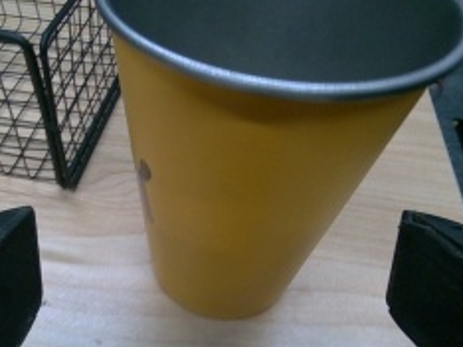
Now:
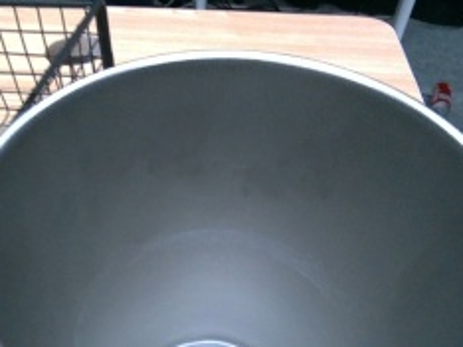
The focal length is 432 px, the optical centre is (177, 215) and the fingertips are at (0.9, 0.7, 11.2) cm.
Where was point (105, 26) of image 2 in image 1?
out of view
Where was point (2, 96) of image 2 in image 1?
[35, 5]
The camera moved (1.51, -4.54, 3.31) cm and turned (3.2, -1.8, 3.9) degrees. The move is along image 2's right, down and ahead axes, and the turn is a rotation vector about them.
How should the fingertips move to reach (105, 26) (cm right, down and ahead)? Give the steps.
Match in image 1: out of view, so can't triangulate
Estimated depth ≈ 22.2 cm
Right of the camera = (x - centre x) × depth / focal length = (105 - 177) × 22.2 / 432 = -3.7 cm
Down from the camera = (y - centre y) × depth / focal length = (26 - 215) × 22.2 / 432 = -9.7 cm
Offset = (right, down, depth) - fingertips = (-3.7, -9.7, 22.2) - (0.9, 0.7, 11.2) = (-4.6, -10.4, 11.0) cm
Between the fingers? no
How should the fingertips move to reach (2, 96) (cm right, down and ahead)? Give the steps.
Match in image 1: (35, 5)
Lens distortion: small
Corrected for the turn = (35, 5) rotated by (-3.2, 1.8, -3.9) degrees = (40, 45)
Disparity in y = 45 - 96 = -51 px
Pixels from centre = 45 - 215 = -170 px
Depth = (focal length × move down - pixels from centre × move ahead) / disparity = (432 × (-4.54) - (-170) × 3.31) / (-51) = (-1961.28 - (-562.7)) / (-51) = -1398.58 / (-51) = 27.4 cm
Right of the camera = (x - centre x) × depth / focal length = (2 - 177) × 27.4 / 432 = -11.1 cm
Down from the camera = (y - centre y) × depth / focal length = (96 - 215) × 27.4 / 432 = -7.5 cm
Offset = (right, down, depth) - fingertips = (-11.1, -7.5, 27.4) - (0.9, 0.7, 11.2) = (-12.0, -8.2, 16.2) cm
Between the fingers? no
